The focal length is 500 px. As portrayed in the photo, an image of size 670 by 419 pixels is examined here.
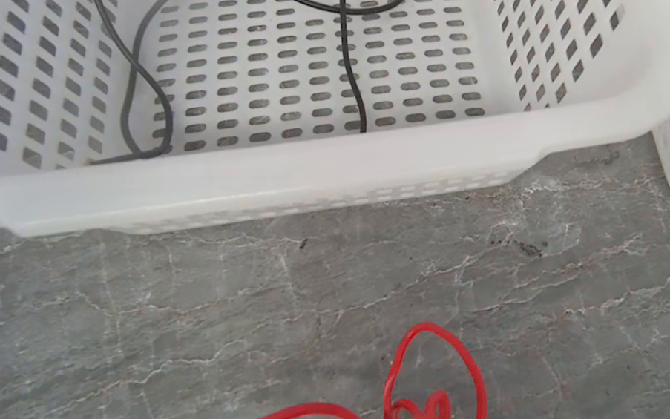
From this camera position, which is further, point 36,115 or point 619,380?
point 36,115

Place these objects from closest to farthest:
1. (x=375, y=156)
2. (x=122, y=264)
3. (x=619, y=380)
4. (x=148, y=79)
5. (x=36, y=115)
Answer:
1. (x=375, y=156)
2. (x=619, y=380)
3. (x=36, y=115)
4. (x=122, y=264)
5. (x=148, y=79)

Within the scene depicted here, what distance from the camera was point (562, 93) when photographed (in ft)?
0.653

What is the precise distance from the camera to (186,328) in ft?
0.776

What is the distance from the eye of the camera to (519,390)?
202mm

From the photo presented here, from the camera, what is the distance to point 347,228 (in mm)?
244

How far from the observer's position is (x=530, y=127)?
0.134m

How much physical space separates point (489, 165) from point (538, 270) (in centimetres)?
10.9

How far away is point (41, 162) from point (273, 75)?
108 mm

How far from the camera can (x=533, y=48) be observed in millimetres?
223

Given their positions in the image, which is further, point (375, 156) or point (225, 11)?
point (225, 11)

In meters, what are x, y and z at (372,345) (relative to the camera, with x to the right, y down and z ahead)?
(0.018, 0.056, 0.220)

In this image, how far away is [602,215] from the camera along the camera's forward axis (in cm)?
22.5

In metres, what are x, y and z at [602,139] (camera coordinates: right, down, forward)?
(0.077, -0.019, 0.131)

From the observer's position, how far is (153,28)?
0.297 metres

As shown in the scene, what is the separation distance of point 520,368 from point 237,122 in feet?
0.578

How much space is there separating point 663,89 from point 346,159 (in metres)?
0.096

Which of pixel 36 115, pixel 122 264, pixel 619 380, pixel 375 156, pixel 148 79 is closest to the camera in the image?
pixel 375 156

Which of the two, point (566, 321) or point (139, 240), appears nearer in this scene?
point (566, 321)

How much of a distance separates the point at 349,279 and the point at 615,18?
5.91 inches

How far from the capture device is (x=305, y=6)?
11.49 inches

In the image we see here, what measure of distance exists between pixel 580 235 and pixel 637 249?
0.092 feet

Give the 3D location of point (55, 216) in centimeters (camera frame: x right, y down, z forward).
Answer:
(-6.7, 0.2, 14.3)
